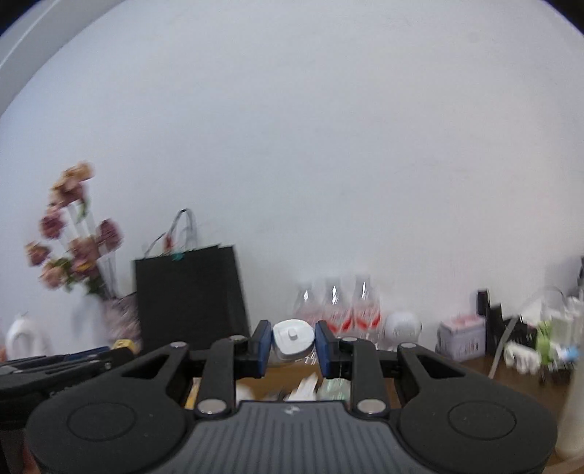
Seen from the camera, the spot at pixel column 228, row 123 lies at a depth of 24.6 in.
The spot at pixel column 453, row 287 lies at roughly 22.4 in from the camera.
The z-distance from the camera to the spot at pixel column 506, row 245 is 21.4 in.
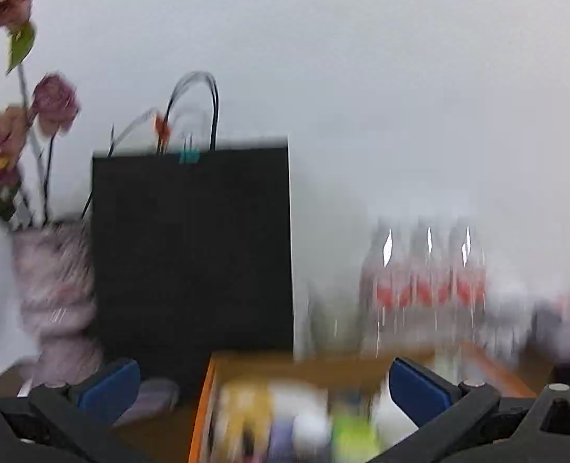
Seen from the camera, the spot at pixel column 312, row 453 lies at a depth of 13.4 in.
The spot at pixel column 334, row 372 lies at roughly 18.0 in from the camera.
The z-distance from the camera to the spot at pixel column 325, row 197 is 22.1 in.
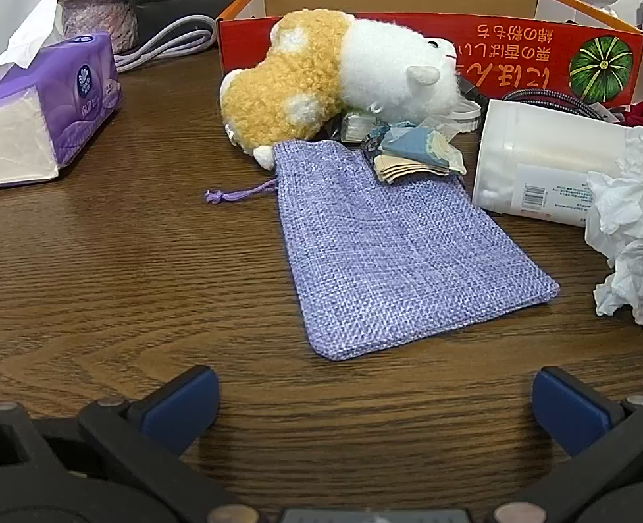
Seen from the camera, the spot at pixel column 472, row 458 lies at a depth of 5.3 in.
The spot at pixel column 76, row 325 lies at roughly 7.5 in from the camera.
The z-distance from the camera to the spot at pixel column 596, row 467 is 2.6 in.
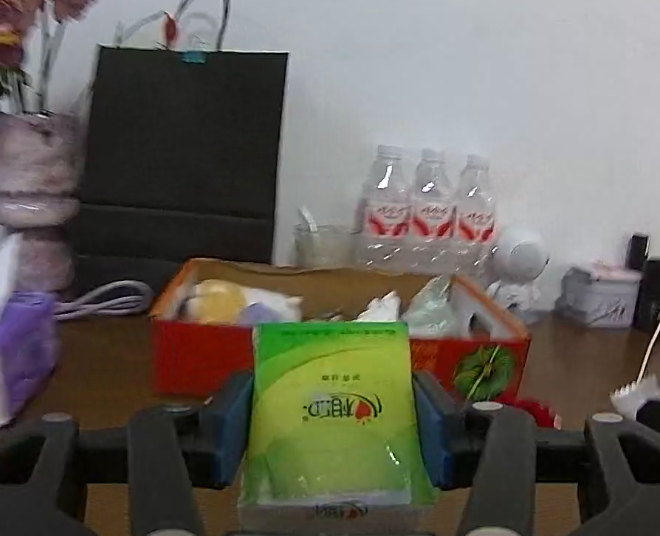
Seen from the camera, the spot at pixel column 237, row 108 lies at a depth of 24.9 in.
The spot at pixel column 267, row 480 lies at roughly 4.9 in from the camera.
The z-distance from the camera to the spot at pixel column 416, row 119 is 29.5 in.
